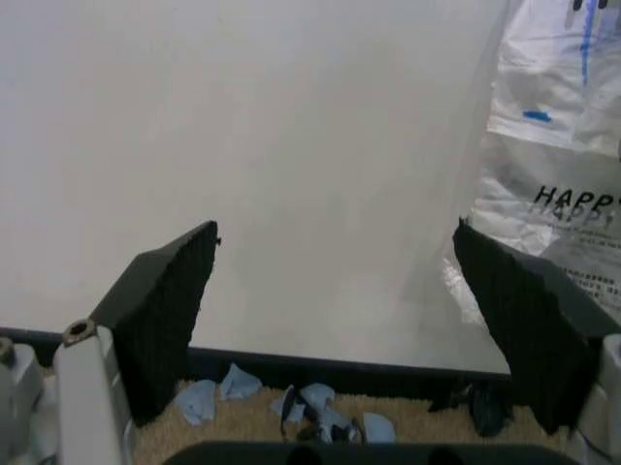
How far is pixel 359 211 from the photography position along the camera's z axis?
376 millimetres

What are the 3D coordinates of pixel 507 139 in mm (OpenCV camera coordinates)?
(189, -69, 295)

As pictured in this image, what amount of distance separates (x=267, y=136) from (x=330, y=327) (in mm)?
224

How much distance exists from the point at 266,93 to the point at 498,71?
0.223 m

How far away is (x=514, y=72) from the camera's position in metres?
0.286

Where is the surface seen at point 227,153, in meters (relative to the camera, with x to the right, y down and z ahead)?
(-0.088, -0.067, 0.341)

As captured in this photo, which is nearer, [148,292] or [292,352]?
[148,292]

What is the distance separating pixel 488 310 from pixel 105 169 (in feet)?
1.237

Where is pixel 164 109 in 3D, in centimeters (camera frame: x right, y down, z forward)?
(-14.8, -9.7, 32.0)

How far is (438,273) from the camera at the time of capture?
1.356 feet

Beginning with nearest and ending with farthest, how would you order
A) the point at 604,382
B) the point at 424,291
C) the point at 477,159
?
the point at 604,382, the point at 477,159, the point at 424,291

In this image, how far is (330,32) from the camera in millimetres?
299

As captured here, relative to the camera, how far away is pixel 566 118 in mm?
283

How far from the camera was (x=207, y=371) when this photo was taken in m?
0.462

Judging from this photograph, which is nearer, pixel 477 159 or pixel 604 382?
pixel 604 382

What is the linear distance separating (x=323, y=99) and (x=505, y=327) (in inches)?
10.35

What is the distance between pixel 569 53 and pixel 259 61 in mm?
277

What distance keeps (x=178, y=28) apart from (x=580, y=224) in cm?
42.8

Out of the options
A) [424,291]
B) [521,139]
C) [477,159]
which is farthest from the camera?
[424,291]

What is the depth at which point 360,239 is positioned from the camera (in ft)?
1.284

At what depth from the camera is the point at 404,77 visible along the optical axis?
318 millimetres

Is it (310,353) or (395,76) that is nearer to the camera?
(395,76)

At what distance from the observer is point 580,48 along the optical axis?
268 mm
